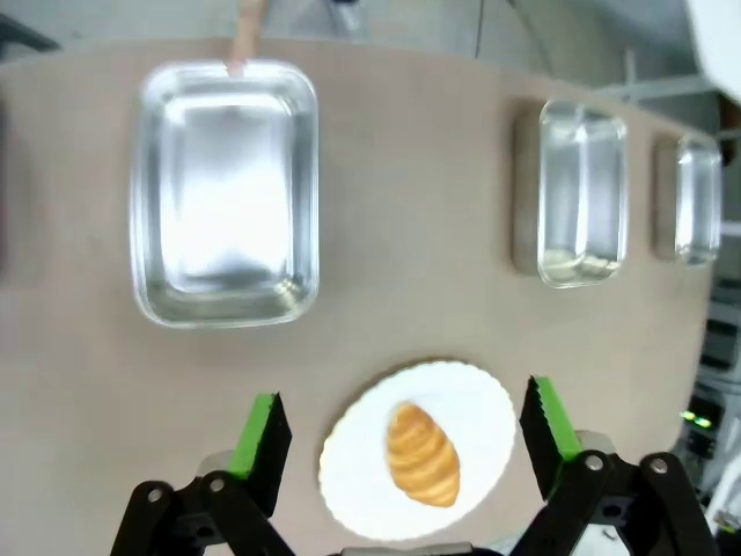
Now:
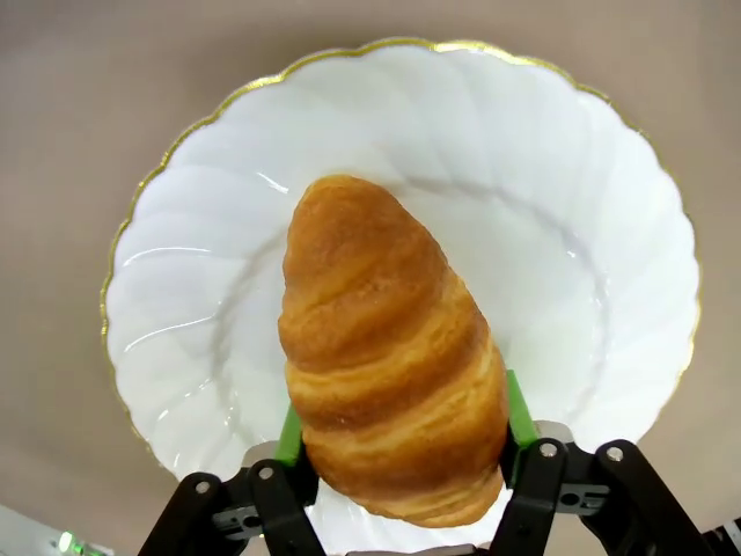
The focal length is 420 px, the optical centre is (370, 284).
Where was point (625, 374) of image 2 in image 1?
[490, 423]
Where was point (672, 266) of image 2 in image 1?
[492, 385]
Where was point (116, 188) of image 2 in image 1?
[306, 418]
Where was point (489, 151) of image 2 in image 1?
[423, 378]
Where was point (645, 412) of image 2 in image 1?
[507, 434]
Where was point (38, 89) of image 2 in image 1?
[263, 389]
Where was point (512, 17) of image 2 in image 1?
[422, 334]
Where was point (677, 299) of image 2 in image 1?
[499, 393]
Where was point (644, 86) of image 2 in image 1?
[468, 333]
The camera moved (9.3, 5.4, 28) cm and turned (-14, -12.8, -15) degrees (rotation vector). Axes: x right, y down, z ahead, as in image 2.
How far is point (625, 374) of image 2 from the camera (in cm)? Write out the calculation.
In image 1: (490, 423)
Lens distortion: too large to triangulate
Estimated depth: about 14.9 cm
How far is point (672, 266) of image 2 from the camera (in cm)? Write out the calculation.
In image 1: (492, 385)
Lens distortion: too large to triangulate
Estimated depth: about 12.4 cm
